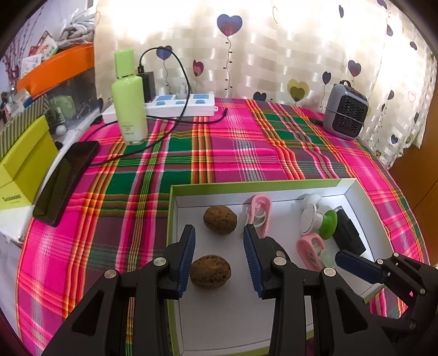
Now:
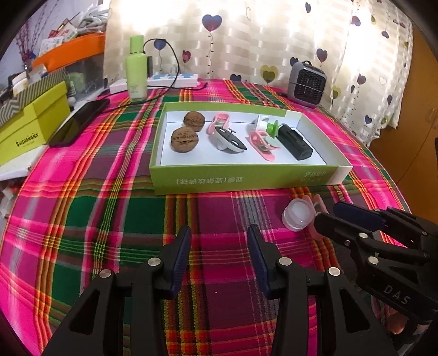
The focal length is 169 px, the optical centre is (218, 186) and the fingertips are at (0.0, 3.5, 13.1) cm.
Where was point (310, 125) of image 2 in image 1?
[361, 194]
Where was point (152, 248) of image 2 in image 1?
out of view
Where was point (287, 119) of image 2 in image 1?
[338, 188]
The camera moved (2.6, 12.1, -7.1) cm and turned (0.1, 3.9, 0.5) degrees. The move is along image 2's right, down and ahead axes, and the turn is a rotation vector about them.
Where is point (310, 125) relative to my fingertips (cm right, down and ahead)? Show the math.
Same point in image 1: (361, 194)
Lens distortion: too large to triangulate
Depth ≈ 24.5 cm
Right of the camera ≈ 15.8 cm
Down from the camera ≈ -10.3 cm
Offset = (right, down, depth) − fingertips = (15.8, -10.3, 24.5) − (0.0, 3.5, 13.1) = (15.8, -13.8, 11.4) cm
Would the fingertips close on that exact spot? no
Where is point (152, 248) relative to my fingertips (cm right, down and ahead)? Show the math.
Same point in image 1: out of view, so can't triangulate
Depth ≈ 12.0 cm
Right of the camera ≈ -5.2 cm
Down from the camera ≈ 4.9 cm
Offset = (right, down, depth) − fingertips = (-5.2, 4.9, 12.0) − (0.0, 3.5, 13.1) = (-5.2, 1.4, -1.1) cm
Would the fingertips close on that exact spot? no
